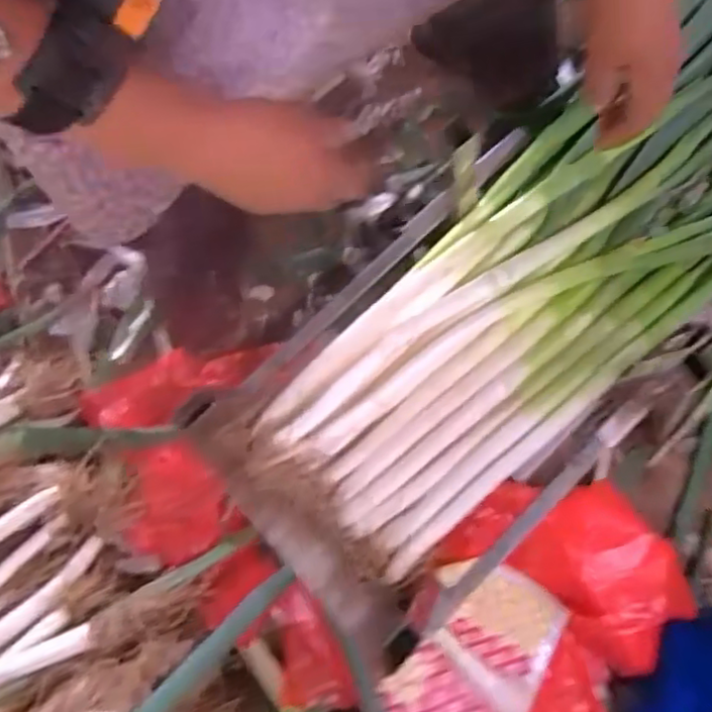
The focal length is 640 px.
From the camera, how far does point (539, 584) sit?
79.7 cm

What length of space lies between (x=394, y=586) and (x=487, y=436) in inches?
6.78

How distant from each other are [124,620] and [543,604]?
45.7 cm

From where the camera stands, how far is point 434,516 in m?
0.712

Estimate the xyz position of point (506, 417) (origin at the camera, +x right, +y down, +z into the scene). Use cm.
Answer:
(17.4, 6.5, 71.1)

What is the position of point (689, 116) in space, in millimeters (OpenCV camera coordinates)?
(394, -281, 656)

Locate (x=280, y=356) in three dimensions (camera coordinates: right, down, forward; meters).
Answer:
(-0.071, -0.007, 0.766)

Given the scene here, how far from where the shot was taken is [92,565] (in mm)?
858

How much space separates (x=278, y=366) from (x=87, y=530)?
0.306m

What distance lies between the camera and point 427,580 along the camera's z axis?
2.361ft

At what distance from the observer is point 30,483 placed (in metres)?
0.889

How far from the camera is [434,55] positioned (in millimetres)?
949

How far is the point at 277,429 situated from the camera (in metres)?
0.685

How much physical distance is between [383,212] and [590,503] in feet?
1.638

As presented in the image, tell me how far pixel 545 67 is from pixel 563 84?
1.54 inches

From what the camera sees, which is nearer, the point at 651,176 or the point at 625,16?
the point at 625,16

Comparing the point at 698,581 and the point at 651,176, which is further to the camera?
the point at 698,581

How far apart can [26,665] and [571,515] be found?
0.590 meters

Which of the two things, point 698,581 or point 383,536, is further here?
point 698,581

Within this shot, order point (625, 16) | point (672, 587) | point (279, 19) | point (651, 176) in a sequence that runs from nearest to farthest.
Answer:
point (625, 16), point (279, 19), point (651, 176), point (672, 587)

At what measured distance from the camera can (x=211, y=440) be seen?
69.4cm

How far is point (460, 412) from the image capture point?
0.727m

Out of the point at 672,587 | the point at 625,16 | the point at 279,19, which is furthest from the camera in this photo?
the point at 672,587
